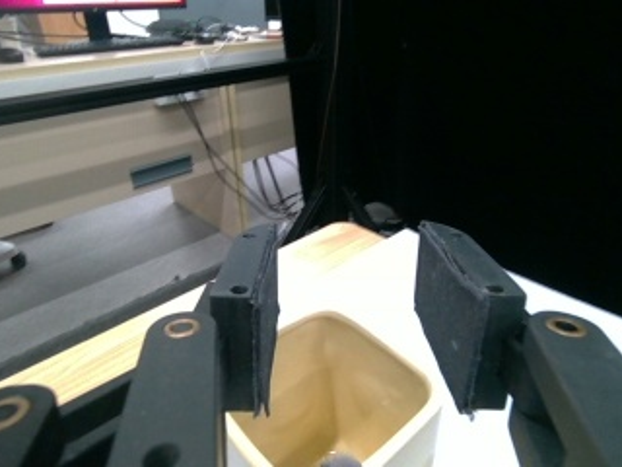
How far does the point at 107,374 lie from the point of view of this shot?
About 33.9 centimeters
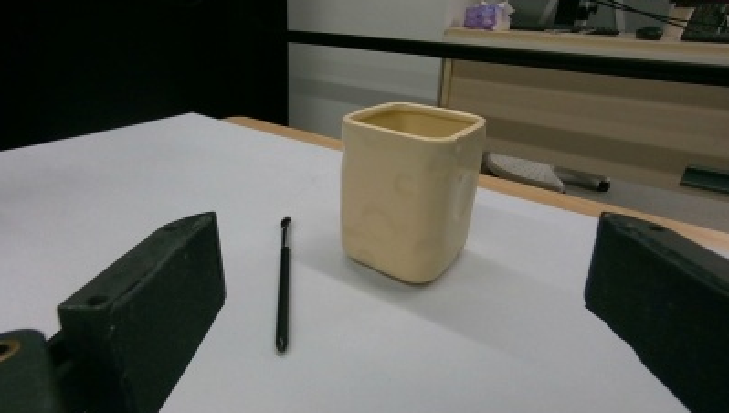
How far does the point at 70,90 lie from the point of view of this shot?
About 101.1 centimeters
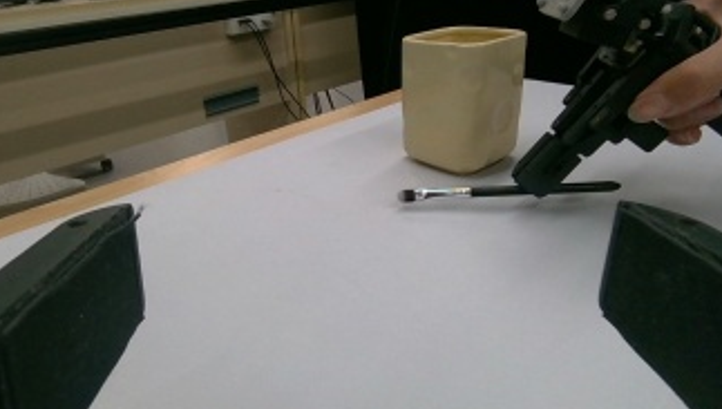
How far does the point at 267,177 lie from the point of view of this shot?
About 43.8 centimeters
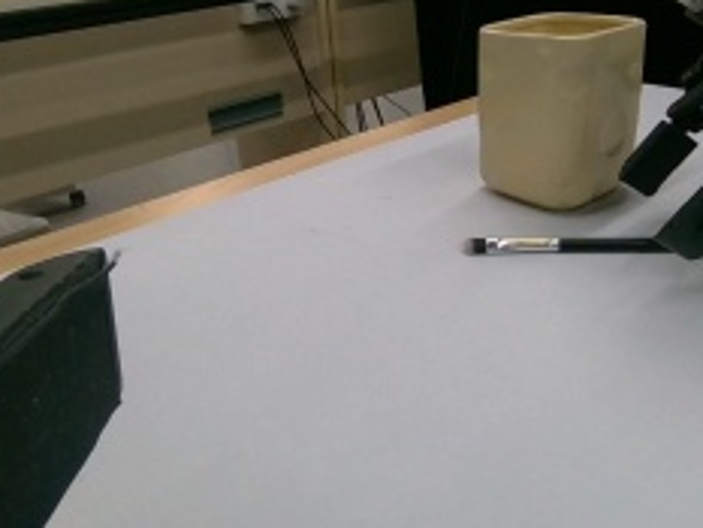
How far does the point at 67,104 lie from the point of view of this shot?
About 139.3 centimeters
